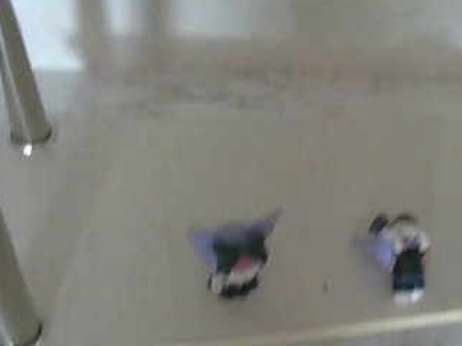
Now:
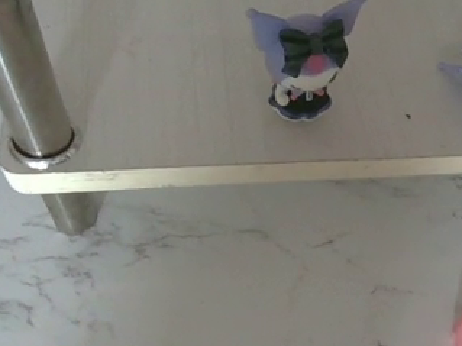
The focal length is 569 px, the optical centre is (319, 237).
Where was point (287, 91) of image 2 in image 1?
[221, 283]
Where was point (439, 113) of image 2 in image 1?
[350, 283]
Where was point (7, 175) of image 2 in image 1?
out of view
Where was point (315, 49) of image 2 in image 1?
[242, 253]
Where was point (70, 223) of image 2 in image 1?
out of view
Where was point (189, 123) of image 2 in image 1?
[139, 308]
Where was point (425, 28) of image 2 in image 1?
[339, 204]
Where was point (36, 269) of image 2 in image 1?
out of view
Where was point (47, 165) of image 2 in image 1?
out of view
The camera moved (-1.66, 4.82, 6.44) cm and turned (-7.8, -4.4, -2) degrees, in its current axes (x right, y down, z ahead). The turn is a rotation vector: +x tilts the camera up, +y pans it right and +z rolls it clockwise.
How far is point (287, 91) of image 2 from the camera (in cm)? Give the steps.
Same point in image 1: (221, 283)
Lens distortion: small
With the camera's turn undone = (221, 283) rotated by (7.8, 4.4, 2) degrees = (265, 203)
Parallax in y = 203 − 91 = 112 px
Pixels from centre = 203 − 237 = -34 px
Depth = (focal length × move down − pixels from centre × move ahead) / parallax = (569 × 4.82 − (-34) × 6.44) / 112 = (2742.58 − (-218.96)) / 112 = 2961.54 / 112 = 26.4 cm
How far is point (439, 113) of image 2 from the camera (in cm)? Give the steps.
Same point in image 1: (350, 283)
Lens distortion: small
With the camera's turn undone = (350, 283) rotated by (7.8, 4.4, 2) degrees = (394, 207)
Parallax in y = 207 − 113 = 94 px
Pixels from centre = 207 − 237 = -30 px
Depth = (focal length × move down − pixels from centre × move ahead) / parallax = (569 × 4.82 − (-30) × 6.44) / 94 = (2742.58 − (-193.2)) / 94 = 2935.78 / 94 = 31.2 cm
